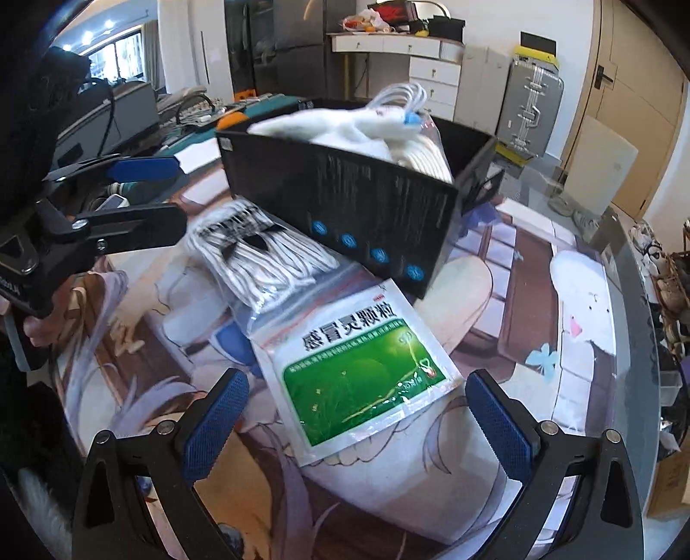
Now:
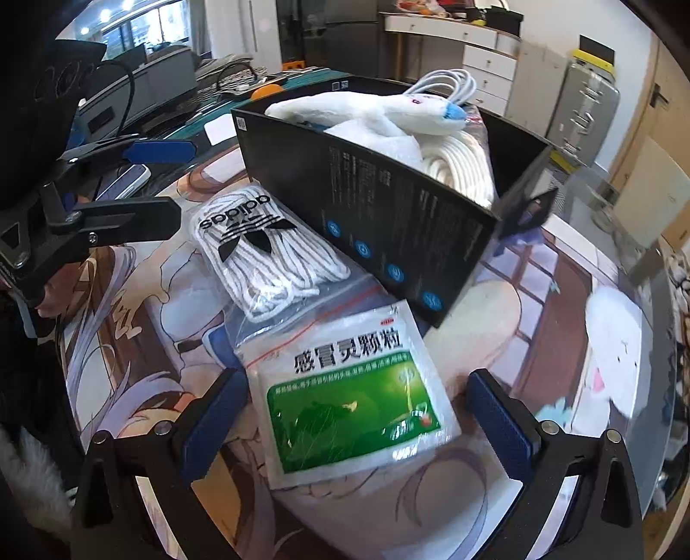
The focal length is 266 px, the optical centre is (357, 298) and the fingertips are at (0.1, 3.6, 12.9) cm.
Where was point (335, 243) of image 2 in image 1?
[322, 241]
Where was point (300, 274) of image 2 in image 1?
[297, 266]
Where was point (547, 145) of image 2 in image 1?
[493, 137]
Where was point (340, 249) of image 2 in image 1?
[327, 245]
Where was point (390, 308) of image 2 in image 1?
[379, 287]
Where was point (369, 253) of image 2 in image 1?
[355, 243]
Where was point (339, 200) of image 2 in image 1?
[325, 200]
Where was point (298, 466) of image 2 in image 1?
[324, 437]
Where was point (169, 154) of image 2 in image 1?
[156, 171]
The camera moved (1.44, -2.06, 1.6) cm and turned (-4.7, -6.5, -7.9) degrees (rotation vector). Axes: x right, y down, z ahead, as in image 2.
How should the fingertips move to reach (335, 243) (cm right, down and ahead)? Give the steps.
In image 1: (322, 241)
Lens distortion: small
With the camera's turn undone = (322, 241) rotated by (4.7, 6.5, 7.9) degrees = (362, 216)
Disparity in x = 362 - 335 = 27 px
Pixels from centre = 362 - 357 = 5 px
Depth = (focal length * move right - pixels from centre * move ahead) / disparity = (266 * 1.44 - 5 * 1.6) / 27 = (383.04 - 8) / 27 = 375.04 / 27 = 13.9 cm
Right of the camera = (x - centre x) * depth / focal length = (335 - 357) * 13.9 / 266 = -1.1 cm
Down from the camera = (y - centre y) * depth / focal length = (243 - 298) * 13.9 / 266 = -2.9 cm
Offset = (right, down, depth) - fingertips = (-1.1, -2.9, 13.9) - (0.1, 3.6, 12.9) = (-1.2, -6.5, 1.0) cm
Between the fingers? no
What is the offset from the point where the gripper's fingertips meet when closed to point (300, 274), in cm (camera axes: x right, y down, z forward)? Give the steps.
In image 1: (297, 266)
Lens distortion: small
With the camera's turn undone = (297, 266) rotated by (4.7, 6.5, 7.9) degrees = (334, 239)
Disparity in y = 239 - 274 = -35 px
Pixels from centre = 239 - 298 = -59 px
Depth = (focal length * move down - pixels from centre * move ahead) / disparity = (266 * (-2.06) - (-59) * 1.6) / (-35) = (-547.96 - (-94.4)) / (-35) = -453.56 / (-35) = 13.0 cm
Right of the camera = (x - centre x) * depth / focal length = (300 - 357) * 13.0 / 266 = -2.8 cm
Down from the camera = (y - centre y) * depth / focal length = (274 - 298) * 13.0 / 266 = -1.2 cm
Offset = (right, down, depth) - fingertips = (-2.8, -1.2, 13.0) - (0.1, 3.6, 12.9) = (-2.9, -4.8, 0.1) cm
Between the fingers? no
